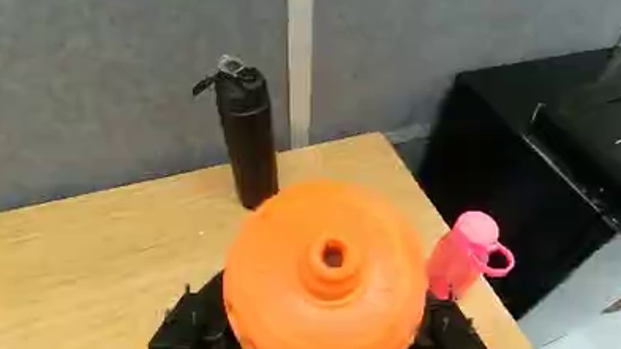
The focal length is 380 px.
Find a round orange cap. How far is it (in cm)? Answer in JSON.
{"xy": [326, 273], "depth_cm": 10.3}
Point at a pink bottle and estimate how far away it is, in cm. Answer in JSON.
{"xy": [459, 258], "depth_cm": 44.8}
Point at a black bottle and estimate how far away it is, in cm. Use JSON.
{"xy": [242, 89], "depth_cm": 46.5}
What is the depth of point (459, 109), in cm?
78.7
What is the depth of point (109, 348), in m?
0.50
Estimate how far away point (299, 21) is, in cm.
57.6
